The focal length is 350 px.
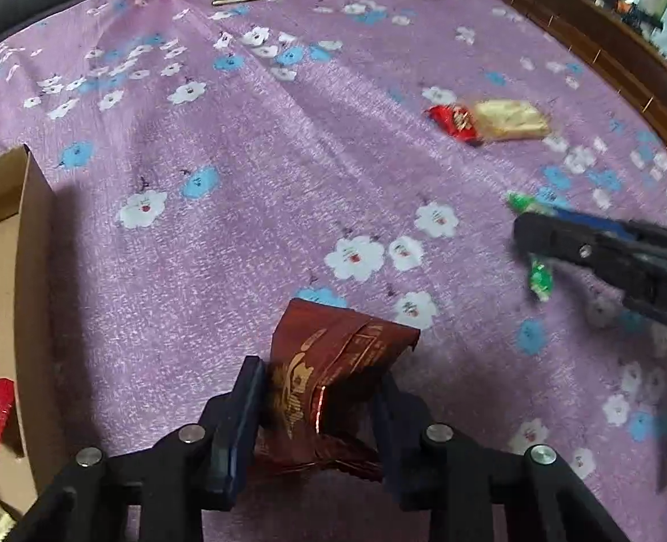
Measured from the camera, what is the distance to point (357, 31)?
27.6 centimetres

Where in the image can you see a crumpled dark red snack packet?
(336, 347)

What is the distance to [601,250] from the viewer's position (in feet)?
0.353

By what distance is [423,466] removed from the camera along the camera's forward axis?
0.071 m

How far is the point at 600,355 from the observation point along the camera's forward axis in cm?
14.5

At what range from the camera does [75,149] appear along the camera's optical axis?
0.171 metres

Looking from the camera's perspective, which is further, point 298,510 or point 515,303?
point 515,303

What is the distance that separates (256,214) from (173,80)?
0.142 metres

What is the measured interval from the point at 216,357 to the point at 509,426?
0.125m

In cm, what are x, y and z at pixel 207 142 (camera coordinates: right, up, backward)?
(-7.1, 7.3, -18.0)

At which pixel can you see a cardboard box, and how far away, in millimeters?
(34,256), 112 millimeters

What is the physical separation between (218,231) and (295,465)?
0.105 m

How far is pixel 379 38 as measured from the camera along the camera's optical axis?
272 mm

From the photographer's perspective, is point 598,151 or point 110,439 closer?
point 110,439

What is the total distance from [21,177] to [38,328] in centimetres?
9.4

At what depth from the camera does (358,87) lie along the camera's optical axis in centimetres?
21.1

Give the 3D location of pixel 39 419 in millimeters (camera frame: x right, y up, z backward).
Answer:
(-100, -51, -80)

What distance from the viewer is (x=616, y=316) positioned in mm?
157

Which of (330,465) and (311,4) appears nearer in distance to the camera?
(330,465)
